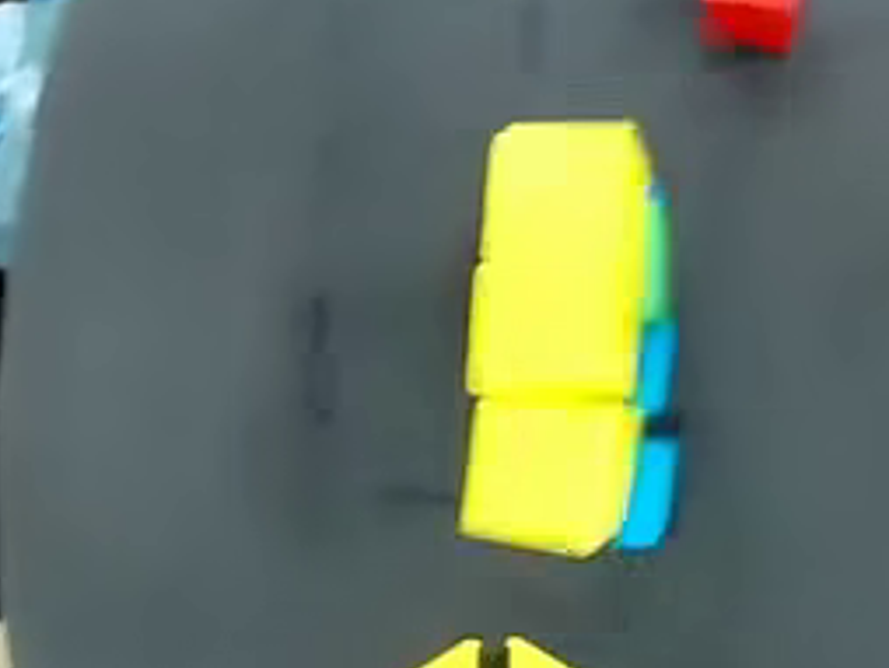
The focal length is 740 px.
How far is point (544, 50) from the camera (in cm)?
25.6
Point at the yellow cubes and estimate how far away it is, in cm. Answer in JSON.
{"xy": [561, 264], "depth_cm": 15.6}
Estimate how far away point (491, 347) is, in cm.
15.9
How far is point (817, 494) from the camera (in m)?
0.216
